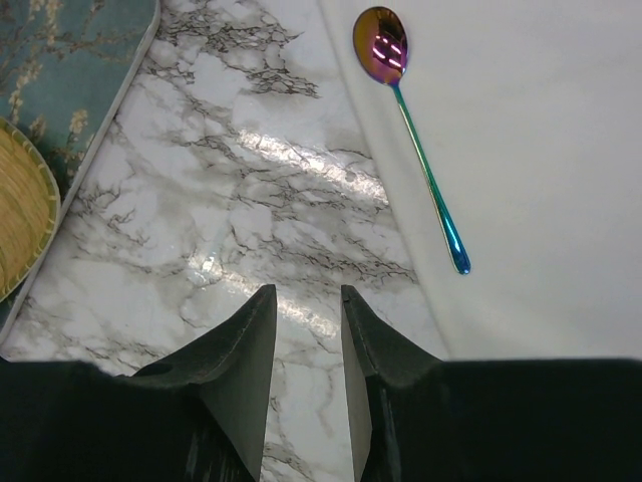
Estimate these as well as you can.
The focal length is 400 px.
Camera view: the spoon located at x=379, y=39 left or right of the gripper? right
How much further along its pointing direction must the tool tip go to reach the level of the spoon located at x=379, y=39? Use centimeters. 22.1 cm
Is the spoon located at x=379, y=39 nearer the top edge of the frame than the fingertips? yes
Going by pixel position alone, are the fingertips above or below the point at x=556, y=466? above
